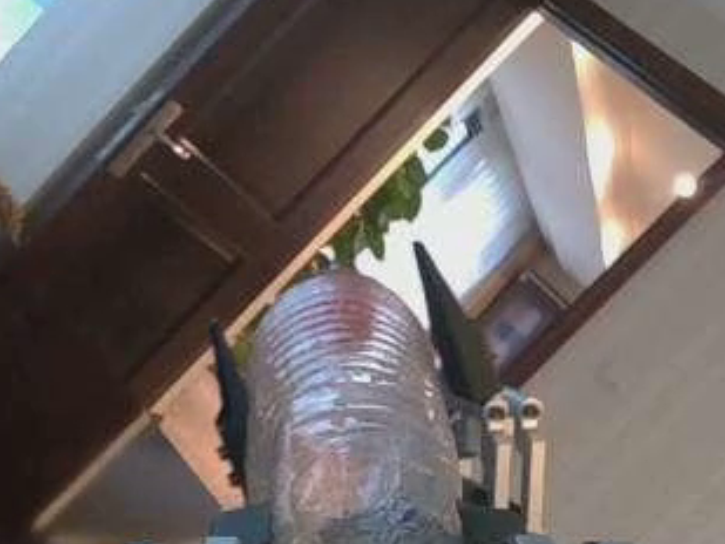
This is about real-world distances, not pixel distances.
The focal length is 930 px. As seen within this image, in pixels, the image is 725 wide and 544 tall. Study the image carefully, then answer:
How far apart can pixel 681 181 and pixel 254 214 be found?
1238 mm

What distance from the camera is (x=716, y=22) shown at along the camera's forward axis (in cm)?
268.6

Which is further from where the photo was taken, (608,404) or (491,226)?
(491,226)

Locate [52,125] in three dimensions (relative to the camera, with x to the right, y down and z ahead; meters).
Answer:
(-0.799, -0.378, 2.361)

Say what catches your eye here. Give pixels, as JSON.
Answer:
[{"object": "bottle", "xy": [357, 446]}]

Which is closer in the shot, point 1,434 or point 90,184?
point 1,434

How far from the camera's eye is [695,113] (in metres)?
2.632

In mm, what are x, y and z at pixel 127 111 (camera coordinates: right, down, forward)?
(-587, -401, 2302)

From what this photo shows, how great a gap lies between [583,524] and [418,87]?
1333mm

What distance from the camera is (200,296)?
2.745m

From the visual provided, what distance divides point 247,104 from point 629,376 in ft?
4.036

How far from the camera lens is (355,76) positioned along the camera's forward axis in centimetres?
260.9

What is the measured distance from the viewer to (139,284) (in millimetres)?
2567

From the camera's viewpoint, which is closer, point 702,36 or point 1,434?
point 1,434

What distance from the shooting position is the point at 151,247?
2.506 meters

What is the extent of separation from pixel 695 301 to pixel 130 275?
59.69 inches

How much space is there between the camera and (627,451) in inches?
94.35

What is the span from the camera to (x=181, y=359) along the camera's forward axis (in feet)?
9.417
